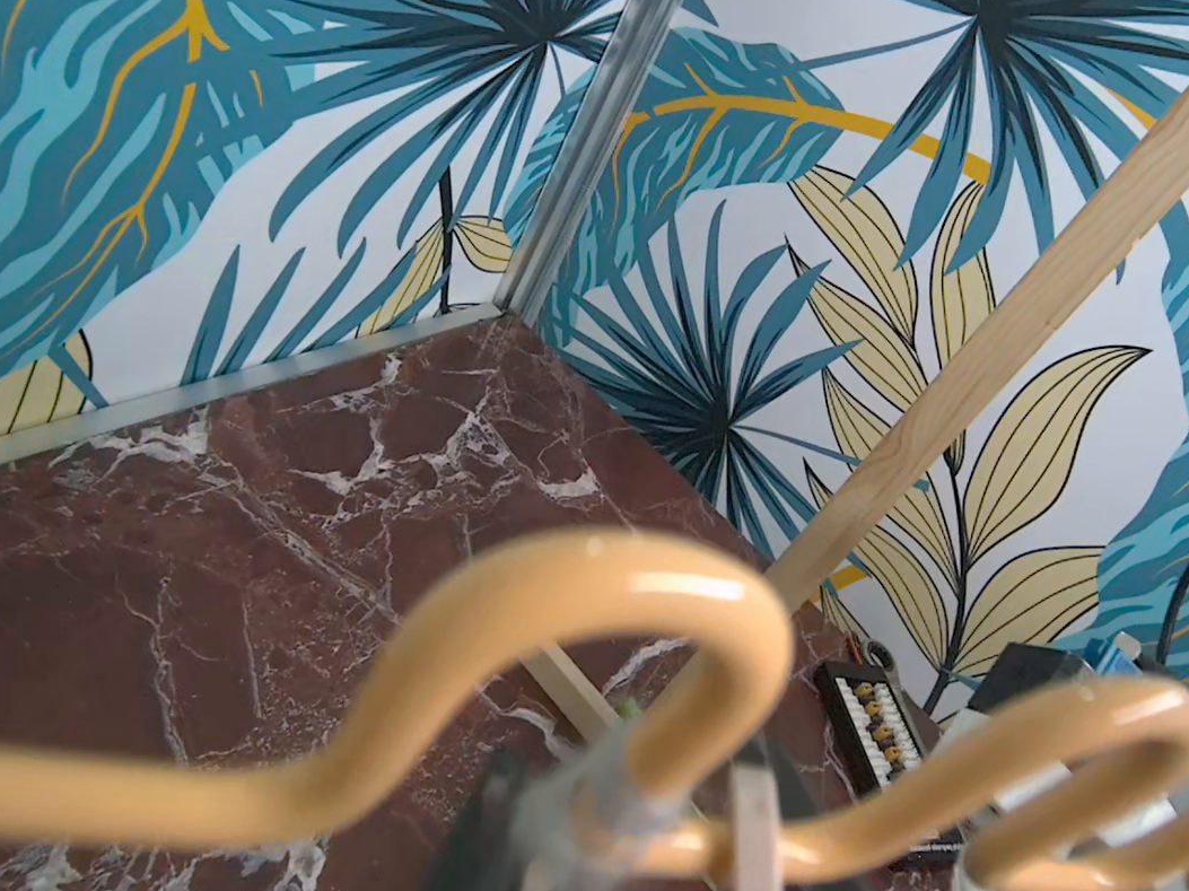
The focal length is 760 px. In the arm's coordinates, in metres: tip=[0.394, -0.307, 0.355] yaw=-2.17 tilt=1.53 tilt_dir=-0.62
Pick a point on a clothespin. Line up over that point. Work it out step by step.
Clothespin: at (755, 866)
Spot straight below the gripper: below the picture
Offset right in the picture ≈ 0.004 m
Offset up in the picture ≈ -0.018 m (measured in the arm's xy plane; from this camera angle, the point appears above the landing spot)
Picture right, in the arm's axes = (cos(yaw), sin(yaw)) = (cos(-2.17), sin(-2.17)) = (-0.564, -0.826)
Picture up, in the arm's axes = (-sin(yaw), cos(yaw)) = (0.826, -0.564)
Move = offset right · picture right + offset up · picture up = 0.004 · (-0.564, -0.826) + (-0.018) · (0.826, -0.564) = (-0.017, 0.007) m
Target = tip + move = (0.394, -0.307) + (-0.017, 0.007) = (0.377, -0.300) m
Distance to move = √((-0.017)² + 0.007²) = 0.018 m
Lined up already (within 0.02 m)? 0.018 < 0.02, so yes
